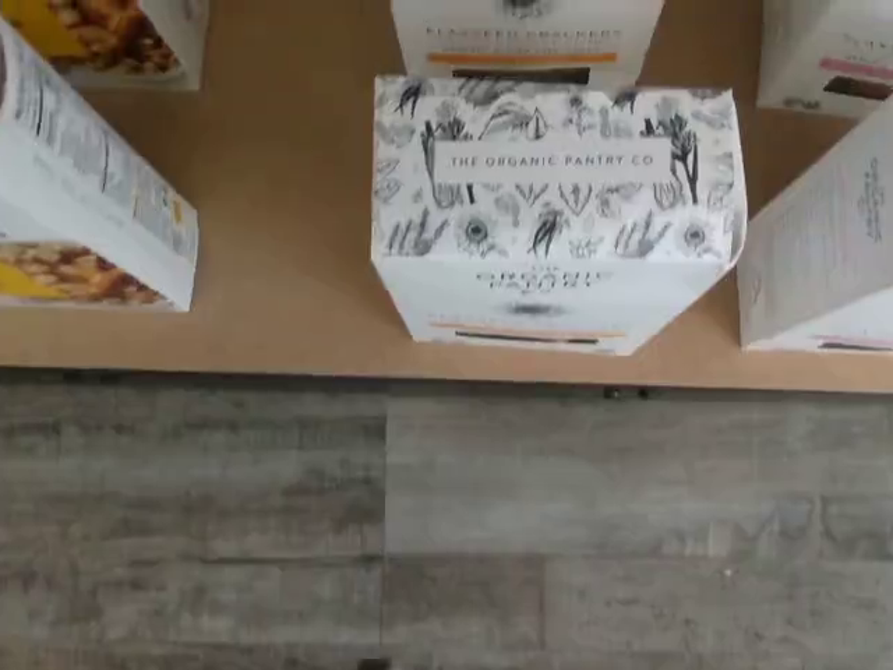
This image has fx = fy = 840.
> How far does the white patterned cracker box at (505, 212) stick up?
19.3 cm
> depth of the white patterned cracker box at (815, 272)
35.0 cm
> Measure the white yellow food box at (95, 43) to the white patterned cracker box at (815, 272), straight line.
36.3 cm
